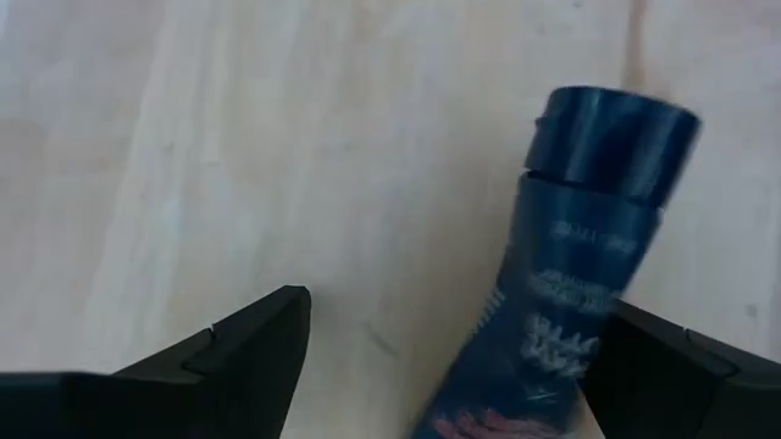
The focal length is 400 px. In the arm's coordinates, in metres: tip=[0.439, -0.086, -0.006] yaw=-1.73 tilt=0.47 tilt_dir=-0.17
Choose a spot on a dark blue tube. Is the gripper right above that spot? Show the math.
Dark blue tube: at (574, 255)
Going straight down, the gripper lands at: (429, 292)
Error right in the image: about 0.022 m
Error up in the image: about 0.009 m
Image right, in the arm's axes = (cos(yaw), sin(yaw)) = (cos(-1.73), sin(-1.73)) = (-0.159, -0.987)
Image up, in the arm's axes = (-sin(yaw), cos(yaw)) = (0.987, -0.159)
Move = error right * image right + error up * image up = 0.022 * (-0.159, -0.987) + 0.009 * (0.987, -0.159) = (0.005, -0.023) m
Target = tip + move = (0.439, -0.086) + (0.005, -0.023) = (0.444, -0.109) m
Distance to move = sqrt(0.005^2 + (-0.023)^2) = 0.024 m
Lined up (within 0.02 m)? 0.024 >= 0.02, so no
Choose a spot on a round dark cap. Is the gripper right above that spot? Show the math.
Round dark cap: at (616, 139)
Going straight down, the gripper lands at: (429, 292)
Error right in the image: about 0.028 m
Error up in the image: about 0.028 m
Image right, in the arm's axes = (cos(yaw), sin(yaw)) = (cos(-1.73), sin(-1.73)) = (-0.159, -0.987)
Image up, in the arm's axes = (-sin(yaw), cos(yaw)) = (0.987, -0.159)
Move = error right * image right + error up * image up = 0.028 * (-0.159, -0.987) + 0.028 * (0.987, -0.159) = (0.023, -0.032) m
Target = tip + move = (0.439, -0.086) + (0.023, -0.032) = (0.462, -0.118) m
Distance to move = sqrt(0.023^2 + (-0.032)^2) = 0.039 m
Lined up (within 0.02 m)? 0.039 >= 0.02, so no
